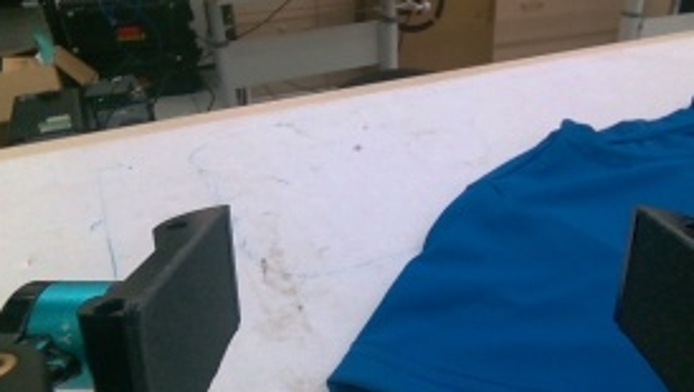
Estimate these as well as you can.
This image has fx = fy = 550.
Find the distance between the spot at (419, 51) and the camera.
Roughly 222 centimetres

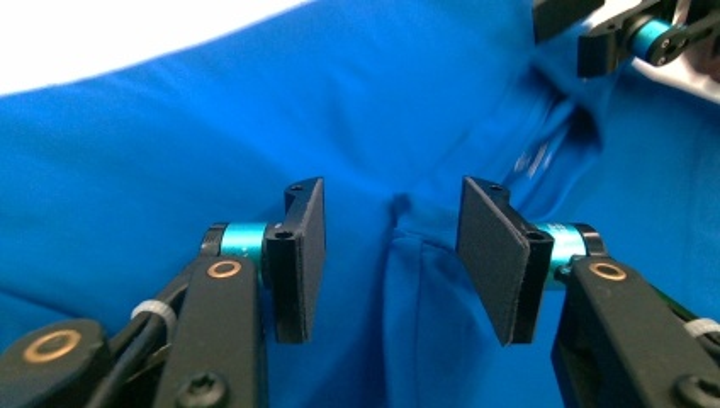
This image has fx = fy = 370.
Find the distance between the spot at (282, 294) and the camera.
Roughly 8 centimetres

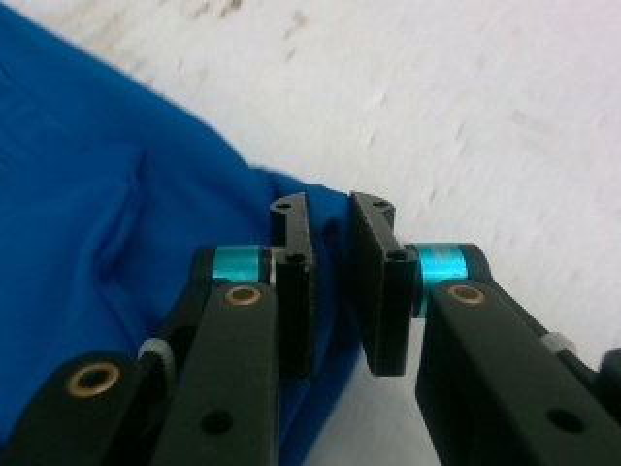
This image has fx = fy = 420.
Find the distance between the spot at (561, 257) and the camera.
Roughly 12 centimetres

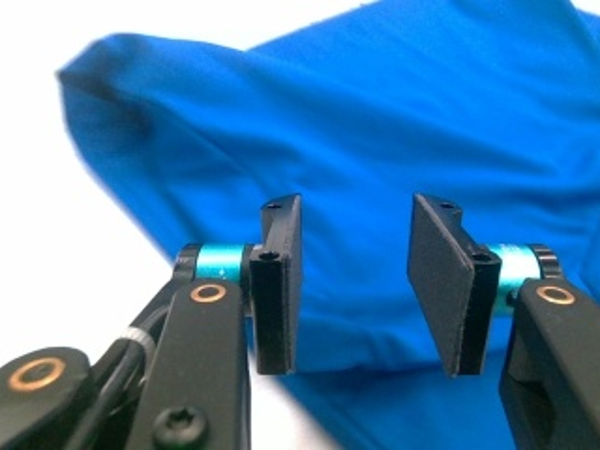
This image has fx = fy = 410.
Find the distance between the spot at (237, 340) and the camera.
Roughly 6 centimetres

